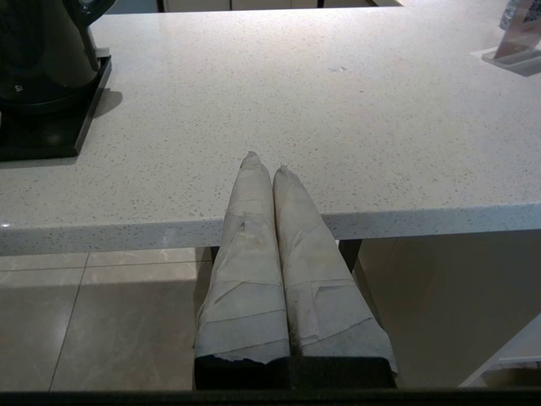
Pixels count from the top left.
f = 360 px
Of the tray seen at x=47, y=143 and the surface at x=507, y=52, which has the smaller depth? tray seen at x=47, y=143
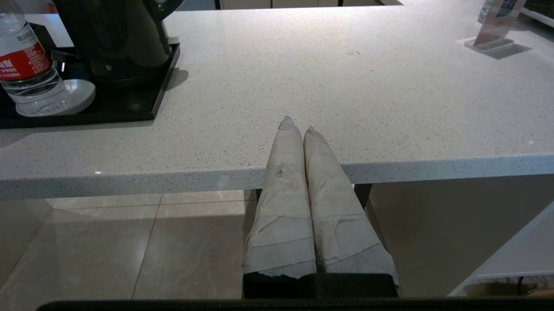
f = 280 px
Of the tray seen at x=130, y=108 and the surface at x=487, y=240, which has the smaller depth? tray seen at x=130, y=108
